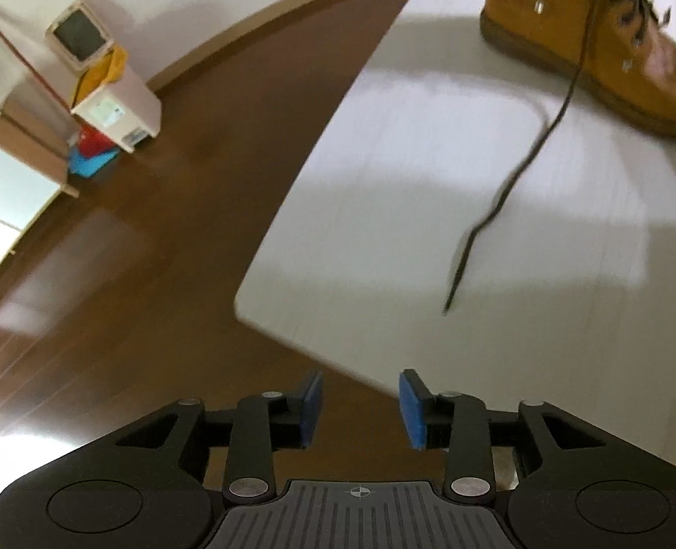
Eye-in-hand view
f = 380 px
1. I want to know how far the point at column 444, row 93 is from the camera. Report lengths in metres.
0.338 m, roughly.
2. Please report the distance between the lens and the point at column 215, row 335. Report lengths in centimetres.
Looks like 110.2 cm.
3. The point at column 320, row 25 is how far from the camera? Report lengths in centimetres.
The depth is 142.5 cm.
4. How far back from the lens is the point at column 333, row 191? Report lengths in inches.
Roughly 12.5 in.
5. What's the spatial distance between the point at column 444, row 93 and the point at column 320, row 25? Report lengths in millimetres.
About 1444 mm.
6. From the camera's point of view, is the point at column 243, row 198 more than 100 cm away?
Yes
